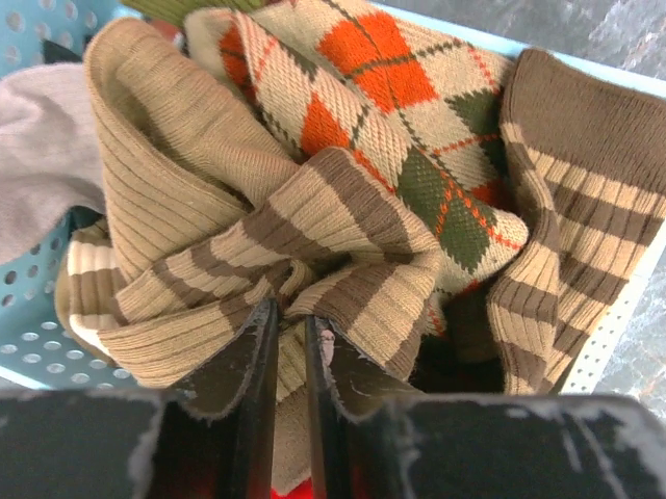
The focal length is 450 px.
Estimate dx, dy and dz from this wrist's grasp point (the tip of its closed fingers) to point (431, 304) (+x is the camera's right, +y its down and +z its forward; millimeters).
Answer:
(47, -1, 7)

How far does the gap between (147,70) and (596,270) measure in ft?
0.553

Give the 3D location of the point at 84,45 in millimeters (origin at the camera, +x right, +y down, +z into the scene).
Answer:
(-137, -113, 237)

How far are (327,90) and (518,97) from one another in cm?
7.1

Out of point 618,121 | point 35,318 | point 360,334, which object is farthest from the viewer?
point 35,318

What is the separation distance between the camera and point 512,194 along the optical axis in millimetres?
163

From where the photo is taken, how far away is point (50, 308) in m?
0.272

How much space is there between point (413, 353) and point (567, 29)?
0.197 m

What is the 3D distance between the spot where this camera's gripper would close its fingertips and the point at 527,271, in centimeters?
7.7

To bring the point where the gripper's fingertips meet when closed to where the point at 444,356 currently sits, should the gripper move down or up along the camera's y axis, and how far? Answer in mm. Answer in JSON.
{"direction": "down", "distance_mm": 19}

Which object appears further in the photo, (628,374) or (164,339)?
(628,374)

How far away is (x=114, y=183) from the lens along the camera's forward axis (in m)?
0.136

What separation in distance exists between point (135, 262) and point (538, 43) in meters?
0.222

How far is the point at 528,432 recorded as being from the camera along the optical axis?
33 millimetres

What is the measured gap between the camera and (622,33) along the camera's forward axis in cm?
23.3

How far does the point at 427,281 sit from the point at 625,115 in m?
0.091

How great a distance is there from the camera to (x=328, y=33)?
148 mm

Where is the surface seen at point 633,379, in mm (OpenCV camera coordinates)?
(169, 74, 267)

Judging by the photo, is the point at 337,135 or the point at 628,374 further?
the point at 628,374

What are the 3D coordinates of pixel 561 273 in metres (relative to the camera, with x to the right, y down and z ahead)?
(0.086, 0.009, 0.177)

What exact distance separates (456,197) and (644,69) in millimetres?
172

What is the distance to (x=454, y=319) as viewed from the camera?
158 millimetres

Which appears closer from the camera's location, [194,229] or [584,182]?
[194,229]

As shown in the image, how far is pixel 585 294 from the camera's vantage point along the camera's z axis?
174 millimetres

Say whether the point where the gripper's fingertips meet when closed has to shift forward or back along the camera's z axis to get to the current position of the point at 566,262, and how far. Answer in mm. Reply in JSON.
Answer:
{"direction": "forward", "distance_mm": 26}

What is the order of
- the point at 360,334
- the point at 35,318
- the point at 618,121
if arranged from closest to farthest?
1. the point at 360,334
2. the point at 618,121
3. the point at 35,318

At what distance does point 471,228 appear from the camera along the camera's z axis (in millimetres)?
137
